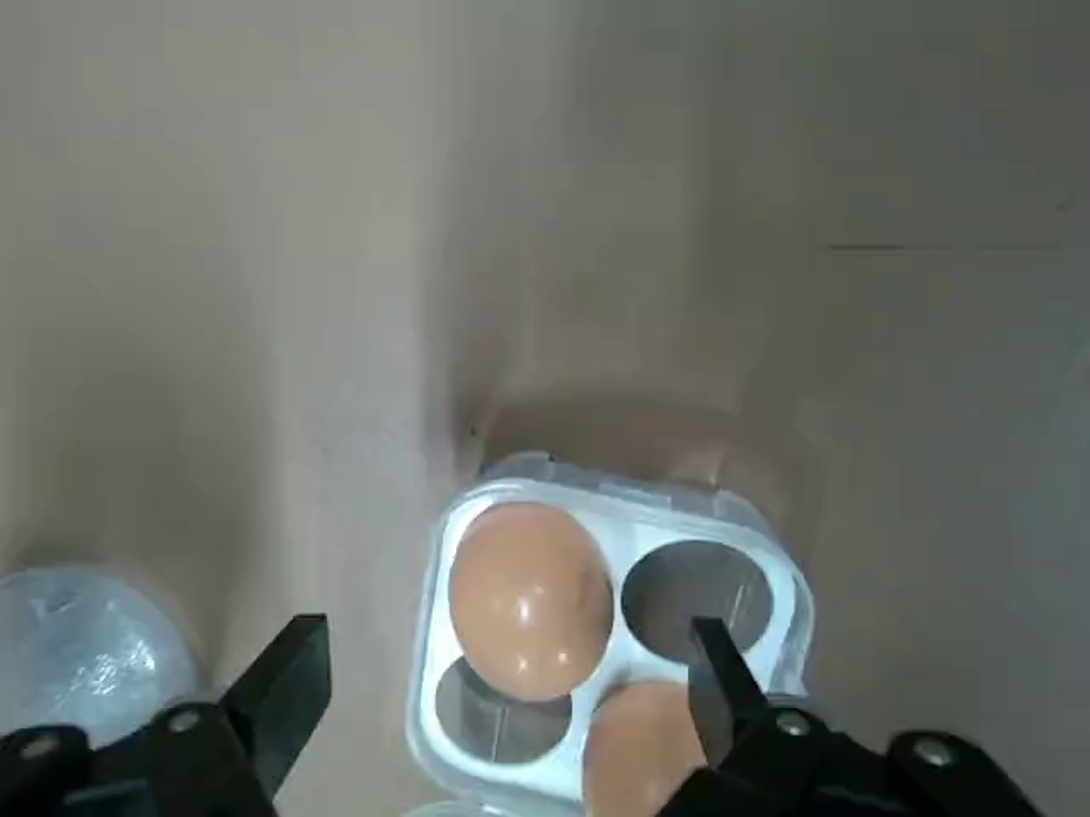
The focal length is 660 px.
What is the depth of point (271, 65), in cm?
19.1
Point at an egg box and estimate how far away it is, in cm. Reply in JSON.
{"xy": [687, 535], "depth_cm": 16.7}
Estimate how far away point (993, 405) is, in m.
0.189
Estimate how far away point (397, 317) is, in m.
0.204
